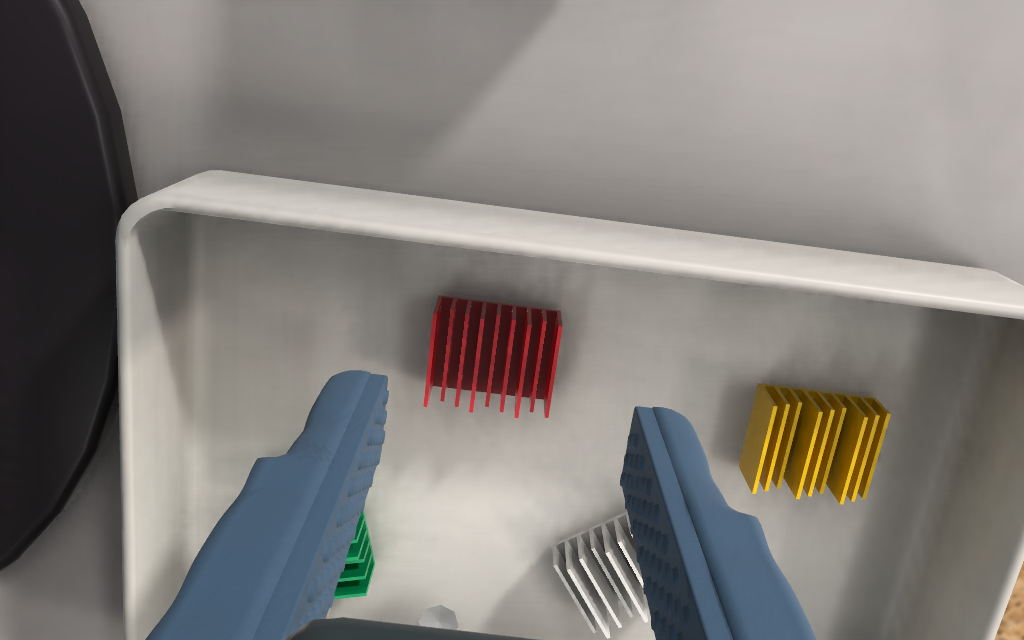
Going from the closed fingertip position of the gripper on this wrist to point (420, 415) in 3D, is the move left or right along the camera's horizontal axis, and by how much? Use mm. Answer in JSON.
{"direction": "left", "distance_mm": 21}

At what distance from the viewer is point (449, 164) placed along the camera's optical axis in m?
0.190

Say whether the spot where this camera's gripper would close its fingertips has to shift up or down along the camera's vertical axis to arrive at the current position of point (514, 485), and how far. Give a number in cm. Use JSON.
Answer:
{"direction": "down", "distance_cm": 2.0}

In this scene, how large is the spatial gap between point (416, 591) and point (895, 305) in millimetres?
137

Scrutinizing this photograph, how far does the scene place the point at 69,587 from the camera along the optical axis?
0.227 m

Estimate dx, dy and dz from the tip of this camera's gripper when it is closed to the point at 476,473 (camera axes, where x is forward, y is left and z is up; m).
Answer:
(0.043, 0.008, -0.017)

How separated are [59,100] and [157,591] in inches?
4.39

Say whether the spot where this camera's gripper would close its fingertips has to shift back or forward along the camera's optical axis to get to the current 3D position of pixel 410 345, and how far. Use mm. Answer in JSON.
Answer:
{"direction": "forward", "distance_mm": 33}

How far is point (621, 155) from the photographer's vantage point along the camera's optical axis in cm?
18.9

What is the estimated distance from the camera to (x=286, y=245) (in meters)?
0.193

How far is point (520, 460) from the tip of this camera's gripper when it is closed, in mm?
44

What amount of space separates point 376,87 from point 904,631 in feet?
0.611

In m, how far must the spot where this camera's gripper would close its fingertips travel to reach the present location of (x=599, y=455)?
0.049

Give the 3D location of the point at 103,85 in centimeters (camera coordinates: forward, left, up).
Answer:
(18.2, 8.7, 5.0)

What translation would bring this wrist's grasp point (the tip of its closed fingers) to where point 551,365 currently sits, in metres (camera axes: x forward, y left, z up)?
(0.024, -0.010, 0.011)

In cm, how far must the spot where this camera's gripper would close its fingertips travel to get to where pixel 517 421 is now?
3.9

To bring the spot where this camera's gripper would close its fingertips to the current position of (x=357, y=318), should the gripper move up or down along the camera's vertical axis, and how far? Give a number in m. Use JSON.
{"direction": "up", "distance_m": 0.022}

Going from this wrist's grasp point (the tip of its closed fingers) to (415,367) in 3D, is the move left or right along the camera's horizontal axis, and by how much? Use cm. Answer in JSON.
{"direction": "left", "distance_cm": 2.2}

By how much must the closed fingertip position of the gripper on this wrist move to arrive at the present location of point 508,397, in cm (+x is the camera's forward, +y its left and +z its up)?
(3.7, 0.0, 0.3)

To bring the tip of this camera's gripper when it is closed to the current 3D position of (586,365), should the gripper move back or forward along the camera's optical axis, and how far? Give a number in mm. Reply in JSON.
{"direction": "forward", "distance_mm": 34}
